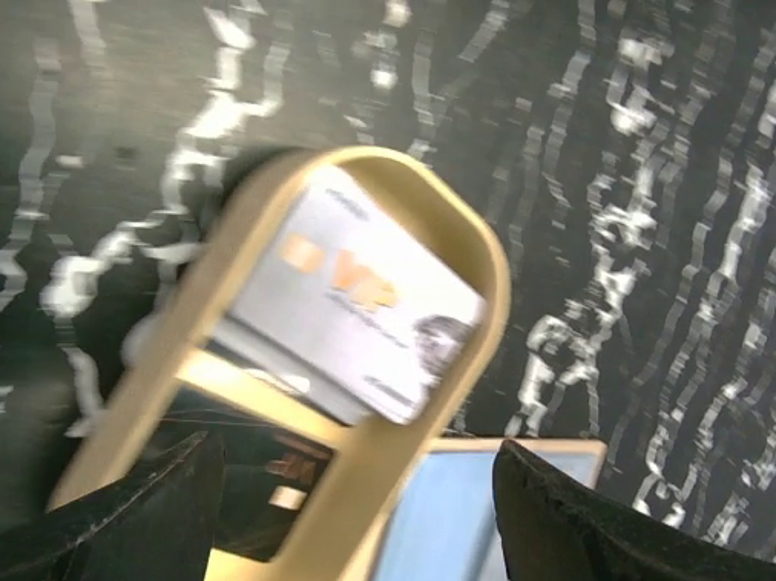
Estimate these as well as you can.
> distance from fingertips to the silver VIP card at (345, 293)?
0.065 m
